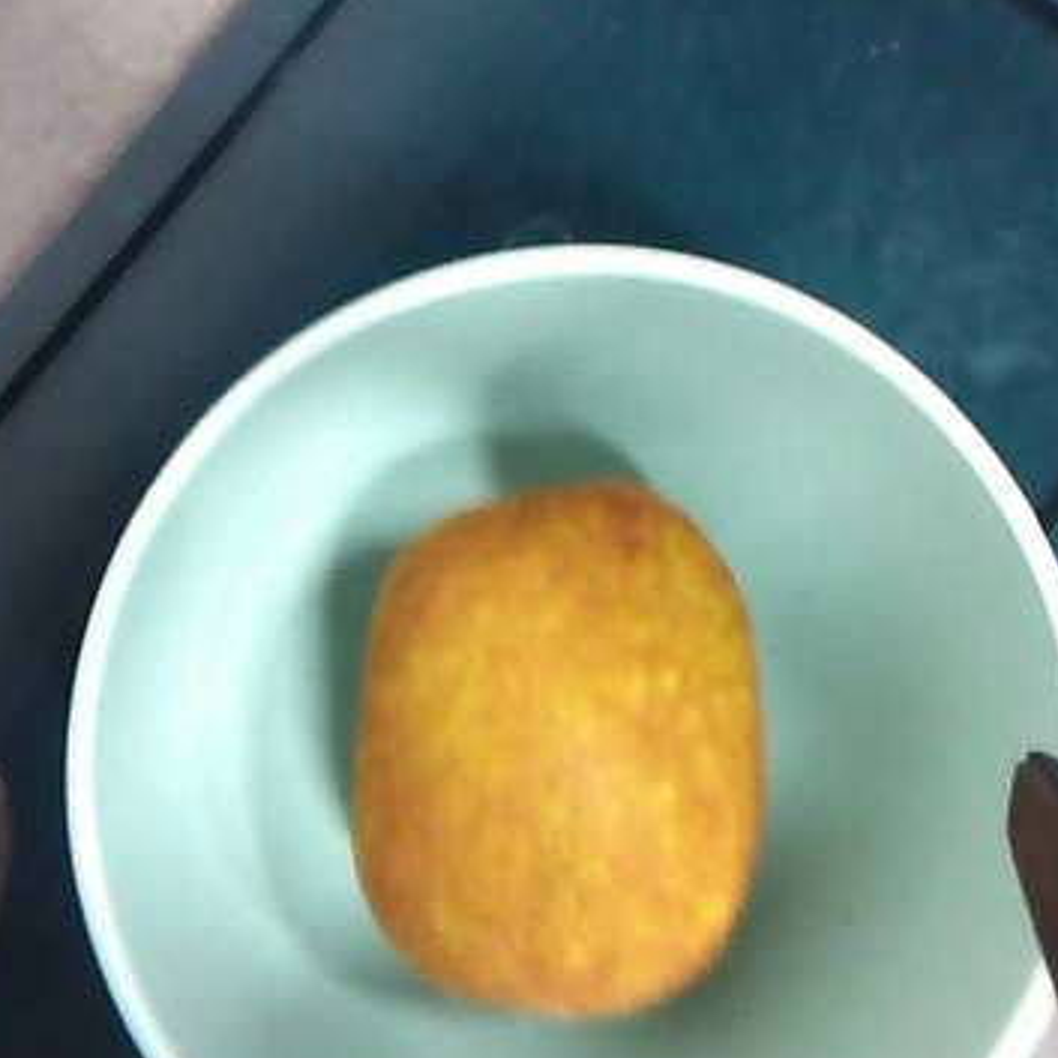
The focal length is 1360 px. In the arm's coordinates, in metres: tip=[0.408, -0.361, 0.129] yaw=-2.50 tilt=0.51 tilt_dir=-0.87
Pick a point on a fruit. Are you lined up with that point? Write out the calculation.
Fruit: at (561, 753)
Where the gripper would land: (536, 766)
Offset right in the image ≈ 0.003 m
Offset up in the image ≈ 0.002 m
Image right, in the arm's axes = (cos(yaw), sin(yaw)) = (cos(-2.50), sin(-2.50)) = (-0.801, -0.598)
Image up, in the arm's axes = (-sin(yaw), cos(yaw)) = (0.598, -0.801)
Move = offset right × image right + offset up × image up = 0.003 × (-0.801, -0.598) + 0.002 × (0.598, -0.801) = (-0.001, -0.003) m
New position = tip + move = (0.408, -0.361) + (-0.001, -0.003) = (0.407, -0.364) m
Distance to move = √((-0.001)² + (-0.003)²) = 0.003 m
Lined up (within 0.02 m)? 0.003 < 0.02, so yes
